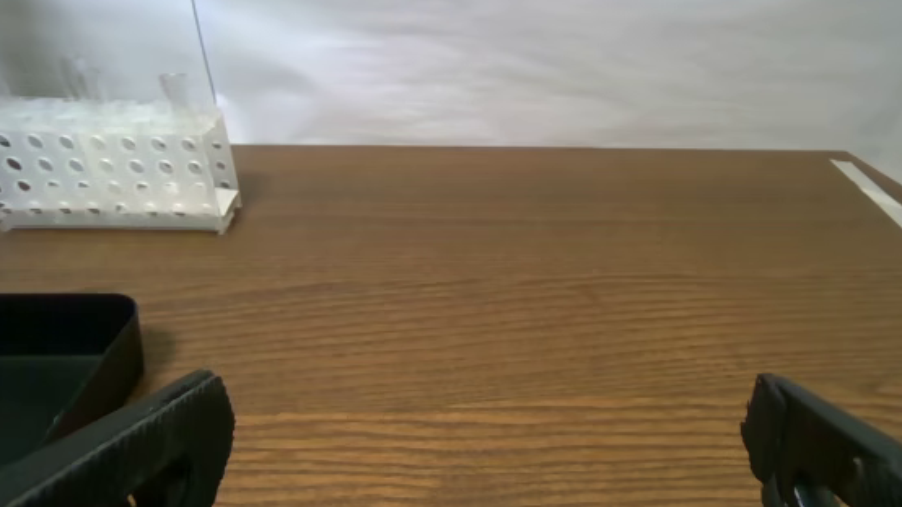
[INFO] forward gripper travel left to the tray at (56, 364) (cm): 14
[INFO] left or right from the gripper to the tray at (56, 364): left
